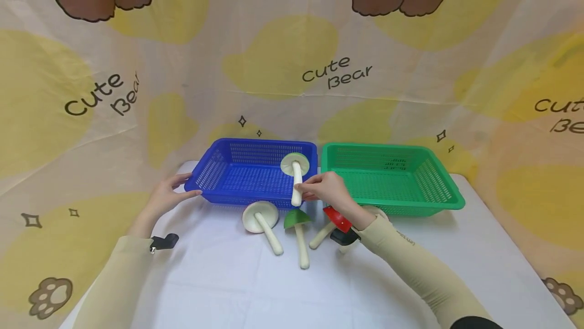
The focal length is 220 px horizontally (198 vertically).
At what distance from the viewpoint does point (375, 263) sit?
1.722ft

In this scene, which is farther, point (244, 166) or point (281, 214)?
point (244, 166)

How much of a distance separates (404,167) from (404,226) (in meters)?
0.228

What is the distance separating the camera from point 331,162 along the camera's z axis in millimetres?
761

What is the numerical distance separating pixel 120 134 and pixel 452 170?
0.972 metres

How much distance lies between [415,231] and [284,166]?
1.469 feet

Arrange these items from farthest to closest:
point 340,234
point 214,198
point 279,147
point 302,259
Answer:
point 279,147 > point 214,198 > point 302,259 > point 340,234

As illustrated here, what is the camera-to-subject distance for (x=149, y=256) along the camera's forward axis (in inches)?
16.54

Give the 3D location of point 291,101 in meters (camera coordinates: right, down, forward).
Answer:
(-0.012, -0.208, 0.647)

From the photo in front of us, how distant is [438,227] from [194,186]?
0.706m

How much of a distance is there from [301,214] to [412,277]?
0.899ft

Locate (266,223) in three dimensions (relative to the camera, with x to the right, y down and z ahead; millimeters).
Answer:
(-75, 174, 566)

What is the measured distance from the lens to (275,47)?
1.756ft

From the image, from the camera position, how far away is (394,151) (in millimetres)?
716

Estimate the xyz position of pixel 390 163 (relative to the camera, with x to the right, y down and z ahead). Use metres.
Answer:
(0.328, -0.003, 0.746)

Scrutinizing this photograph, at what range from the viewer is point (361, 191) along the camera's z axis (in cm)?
70.0

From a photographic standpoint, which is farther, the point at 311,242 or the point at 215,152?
the point at 215,152

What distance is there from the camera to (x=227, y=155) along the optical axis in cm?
76.9

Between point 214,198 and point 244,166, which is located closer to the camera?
point 214,198

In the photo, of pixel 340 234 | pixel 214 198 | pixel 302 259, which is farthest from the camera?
pixel 214 198

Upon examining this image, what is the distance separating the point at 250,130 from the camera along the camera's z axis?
2.384ft

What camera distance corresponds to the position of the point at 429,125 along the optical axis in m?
0.669

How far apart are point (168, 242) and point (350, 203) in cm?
40.2
